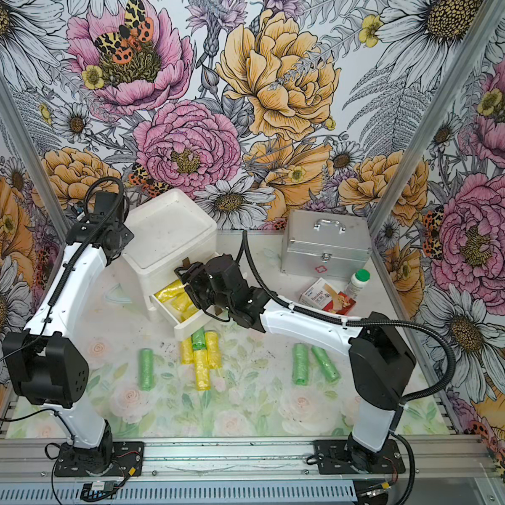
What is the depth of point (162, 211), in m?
0.960
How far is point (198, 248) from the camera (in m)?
0.887
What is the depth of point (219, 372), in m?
0.890
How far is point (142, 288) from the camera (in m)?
0.843
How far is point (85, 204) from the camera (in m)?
0.730
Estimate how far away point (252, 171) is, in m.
1.076
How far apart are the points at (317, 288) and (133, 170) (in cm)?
71.9
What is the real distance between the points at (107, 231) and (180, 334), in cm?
37.1
